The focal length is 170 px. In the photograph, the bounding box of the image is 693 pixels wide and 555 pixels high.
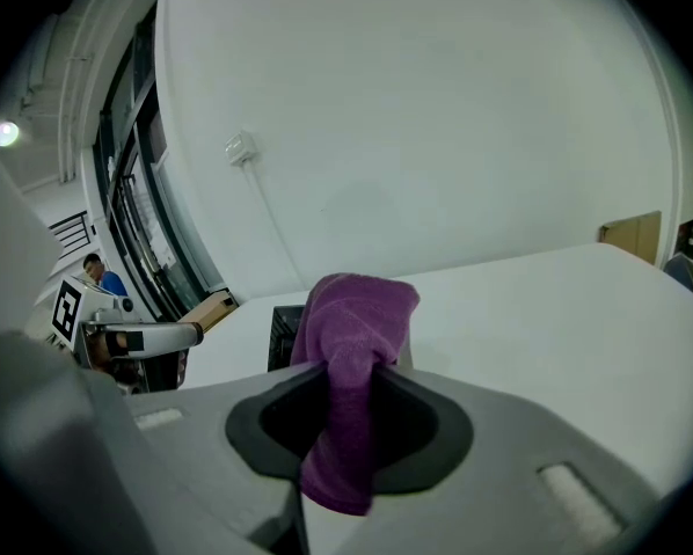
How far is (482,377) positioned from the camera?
136 millimetres

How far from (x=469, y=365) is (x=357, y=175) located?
45.4 centimetres

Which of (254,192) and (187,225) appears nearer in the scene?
(254,192)

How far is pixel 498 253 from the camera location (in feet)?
1.317

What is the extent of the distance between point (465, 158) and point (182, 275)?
2075 mm

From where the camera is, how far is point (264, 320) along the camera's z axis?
458 millimetres

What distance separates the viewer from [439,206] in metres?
0.398

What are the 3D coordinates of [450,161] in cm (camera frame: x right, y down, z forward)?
(25.1, -28.1, 34.4)

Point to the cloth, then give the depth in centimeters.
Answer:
(349, 344), 9.6 centimeters

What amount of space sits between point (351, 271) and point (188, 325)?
1.431ft

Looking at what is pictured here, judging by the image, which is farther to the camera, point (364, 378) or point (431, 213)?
point (431, 213)

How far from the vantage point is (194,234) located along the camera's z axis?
3.691 ft

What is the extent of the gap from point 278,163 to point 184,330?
19.49 inches

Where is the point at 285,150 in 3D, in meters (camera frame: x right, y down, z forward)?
(-0.172, -0.363, 0.421)

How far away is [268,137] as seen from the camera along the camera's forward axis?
411mm

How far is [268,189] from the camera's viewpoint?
0.485 m

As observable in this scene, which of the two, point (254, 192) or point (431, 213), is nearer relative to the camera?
point (431, 213)

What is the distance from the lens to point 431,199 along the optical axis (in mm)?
396
